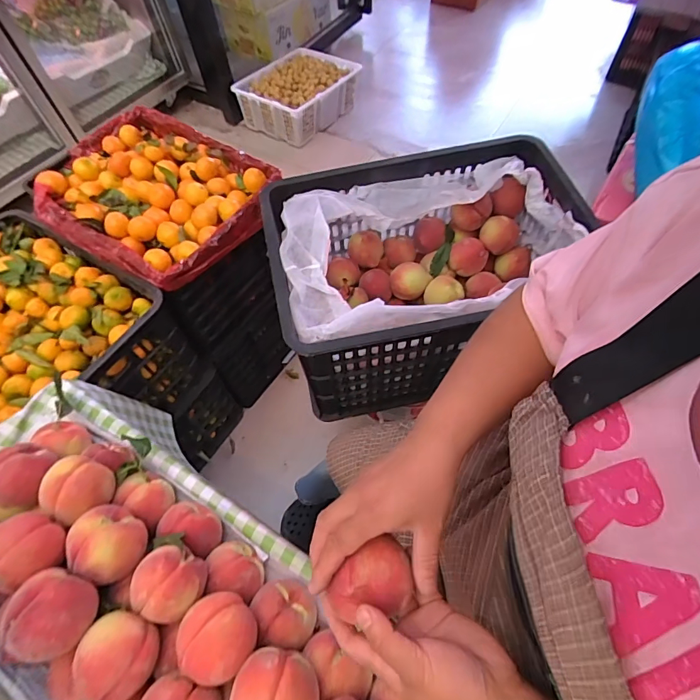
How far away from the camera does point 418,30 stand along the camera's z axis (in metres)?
2.367

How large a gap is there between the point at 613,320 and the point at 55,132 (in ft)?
5.948

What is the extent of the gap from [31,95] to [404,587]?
5.758ft

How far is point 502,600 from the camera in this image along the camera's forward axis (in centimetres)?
37.8

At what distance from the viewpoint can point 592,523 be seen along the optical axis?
0.841ft

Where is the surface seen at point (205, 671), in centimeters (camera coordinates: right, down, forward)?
(-12.3, 27.3, 36.7)

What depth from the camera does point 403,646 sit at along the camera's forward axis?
0.287 m

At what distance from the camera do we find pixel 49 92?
1.344 m

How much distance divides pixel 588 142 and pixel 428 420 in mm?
1660

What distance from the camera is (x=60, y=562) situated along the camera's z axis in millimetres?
417

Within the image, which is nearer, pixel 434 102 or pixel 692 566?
pixel 692 566

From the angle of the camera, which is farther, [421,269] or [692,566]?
[421,269]

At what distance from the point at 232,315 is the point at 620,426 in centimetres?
80.3

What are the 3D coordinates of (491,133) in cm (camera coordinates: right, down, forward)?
(64.5, -98.5, 196.6)

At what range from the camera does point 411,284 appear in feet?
2.579

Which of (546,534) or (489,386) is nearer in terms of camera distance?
(546,534)

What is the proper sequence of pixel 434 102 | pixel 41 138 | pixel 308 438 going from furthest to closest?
pixel 434 102 → pixel 41 138 → pixel 308 438

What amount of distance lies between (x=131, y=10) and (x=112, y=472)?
187.6 cm

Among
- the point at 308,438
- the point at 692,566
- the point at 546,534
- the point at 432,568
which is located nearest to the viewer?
the point at 692,566

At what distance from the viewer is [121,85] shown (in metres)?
1.649

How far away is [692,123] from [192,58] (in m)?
1.753

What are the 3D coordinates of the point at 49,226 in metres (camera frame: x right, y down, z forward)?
(-0.570, -0.235, 0.821)

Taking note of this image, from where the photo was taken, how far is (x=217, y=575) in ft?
1.446
